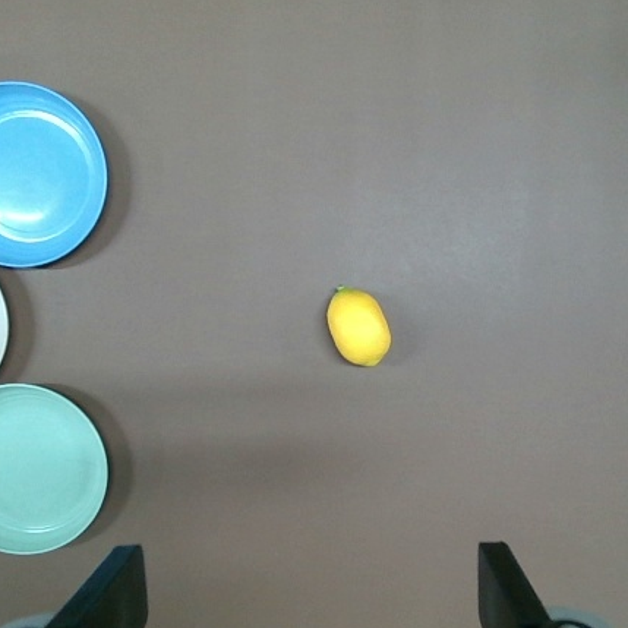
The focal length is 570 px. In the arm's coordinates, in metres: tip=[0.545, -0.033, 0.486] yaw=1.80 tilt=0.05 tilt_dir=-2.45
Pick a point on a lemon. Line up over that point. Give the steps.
Lemon: pixel (357, 324)
Where the gripper would land: (347, 367)
Offset right in the picture ≈ 0.013 m
Offset up in the picture ≈ 0.051 m
Picture right, in the arm's axes = (cos(yaw), sin(yaw)) = (cos(1.80), sin(1.80)) = (-0.227, 0.974)
Picture up, in the arm's axes = (-sin(yaw), cos(yaw)) = (-0.974, -0.227)
Move = offset right × picture right + offset up × picture up = 0.013 × (-0.227, 0.974) + 0.051 × (-0.974, -0.227) = (-0.053, 0.001) m
Goal = tip + move = (0.545, -0.033) + (-0.053, 0.001) = (0.492, -0.032) m
Length of the move = √((-0.053)² + 0.001²) = 0.053 m
Already lined up (within 0.02 m)? 0.053 ≥ 0.02, so no
